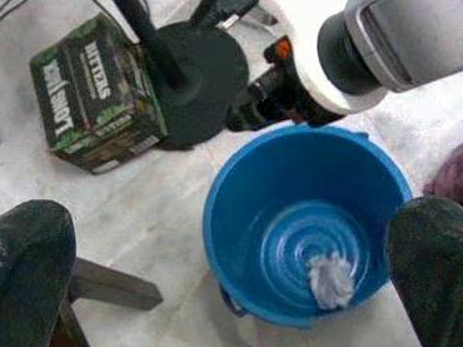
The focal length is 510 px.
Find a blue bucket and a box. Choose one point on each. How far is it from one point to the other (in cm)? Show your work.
Blue bucket: at (304, 193), depth ≈ 84.9 cm
Box: at (99, 105), depth ≈ 89.9 cm
Offset across the image ≈ 38.3 cm
Depth offset = 89.9 - 84.9 = 5.0 cm
Straight-line distance = √(offset across the image² + depth offset²) = √(38.3² + 5.0²) = 38.6 cm
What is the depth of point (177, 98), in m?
0.999
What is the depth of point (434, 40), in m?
0.219
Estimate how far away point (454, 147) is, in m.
0.854
